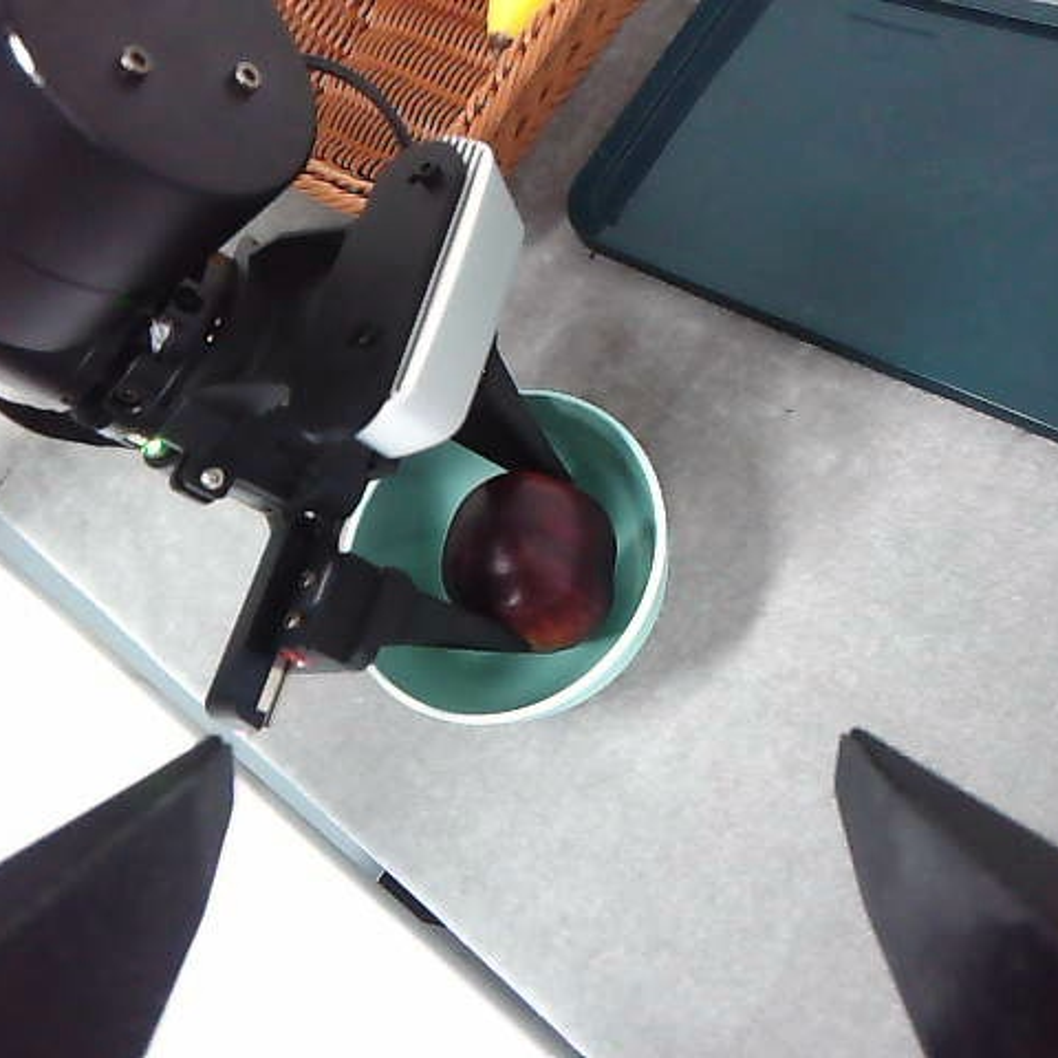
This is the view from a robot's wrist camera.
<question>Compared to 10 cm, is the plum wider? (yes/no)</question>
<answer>no</answer>
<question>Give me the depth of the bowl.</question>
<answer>33.2 cm</answer>
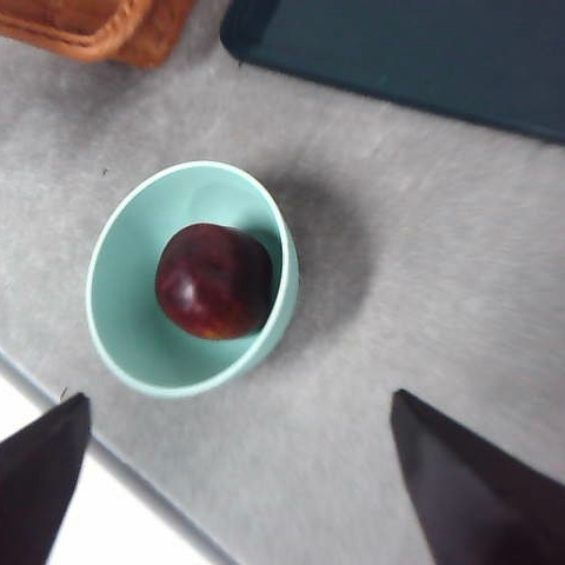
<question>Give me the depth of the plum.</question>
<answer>25.2 cm</answer>
